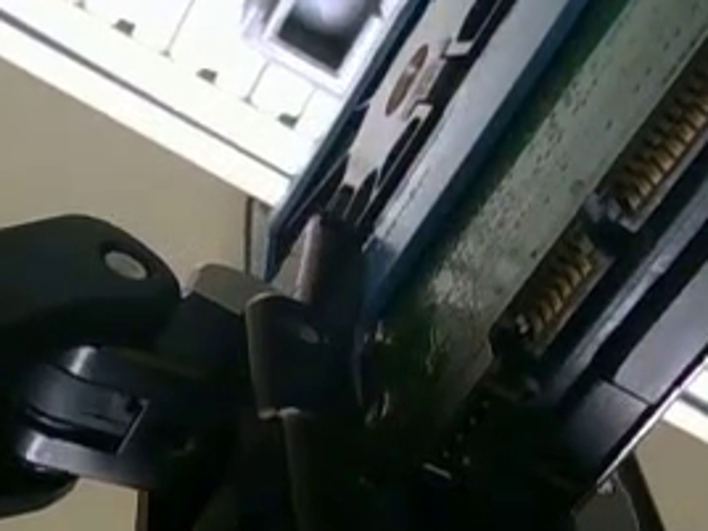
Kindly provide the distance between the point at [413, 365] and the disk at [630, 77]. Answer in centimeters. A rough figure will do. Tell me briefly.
About 4 cm, straight-line.
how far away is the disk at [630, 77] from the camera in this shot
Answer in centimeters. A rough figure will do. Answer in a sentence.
I'd say 10 cm.
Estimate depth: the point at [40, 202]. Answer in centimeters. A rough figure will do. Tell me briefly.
136 cm, roughly.
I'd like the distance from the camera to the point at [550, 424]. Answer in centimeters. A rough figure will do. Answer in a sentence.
It's about 10 cm away.
